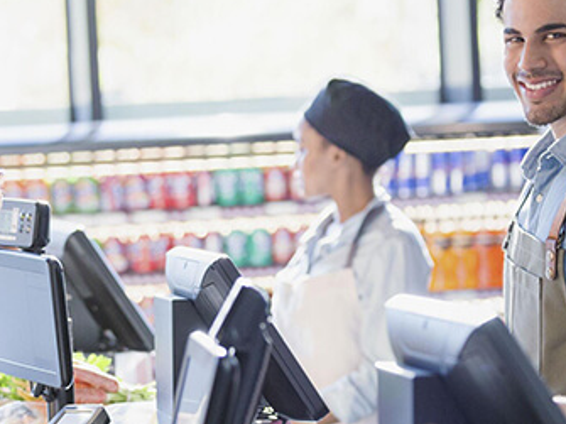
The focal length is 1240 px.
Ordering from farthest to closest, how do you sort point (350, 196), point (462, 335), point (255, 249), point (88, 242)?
point (255, 249) > point (350, 196) > point (88, 242) > point (462, 335)

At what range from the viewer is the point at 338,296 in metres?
3.58

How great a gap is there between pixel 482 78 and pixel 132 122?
2002mm

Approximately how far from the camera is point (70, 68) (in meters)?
7.01

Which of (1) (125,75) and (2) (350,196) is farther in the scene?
(1) (125,75)

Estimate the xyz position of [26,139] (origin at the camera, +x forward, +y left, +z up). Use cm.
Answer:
(661, 135, 38)

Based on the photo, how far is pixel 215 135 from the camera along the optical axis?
6.31 meters

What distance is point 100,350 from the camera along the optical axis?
3.40m

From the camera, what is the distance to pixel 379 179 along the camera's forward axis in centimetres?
618

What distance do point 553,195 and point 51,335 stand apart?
1085 millimetres

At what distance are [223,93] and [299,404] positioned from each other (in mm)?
5193

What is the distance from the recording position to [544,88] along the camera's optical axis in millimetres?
2321

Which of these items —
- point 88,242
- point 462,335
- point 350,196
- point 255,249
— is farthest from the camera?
point 255,249

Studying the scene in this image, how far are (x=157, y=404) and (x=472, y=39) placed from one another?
5.01 meters

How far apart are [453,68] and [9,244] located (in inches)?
186

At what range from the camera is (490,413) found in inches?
52.2

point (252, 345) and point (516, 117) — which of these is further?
point (516, 117)

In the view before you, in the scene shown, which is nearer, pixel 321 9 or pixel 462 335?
pixel 462 335

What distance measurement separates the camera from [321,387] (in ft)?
11.6

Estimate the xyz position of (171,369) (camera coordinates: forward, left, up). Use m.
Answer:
(2.28, 0.20, -0.29)

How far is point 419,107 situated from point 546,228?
4779 millimetres

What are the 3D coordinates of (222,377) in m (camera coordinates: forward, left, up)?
(1.39, 0.07, -0.18)

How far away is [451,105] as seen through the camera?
7033mm
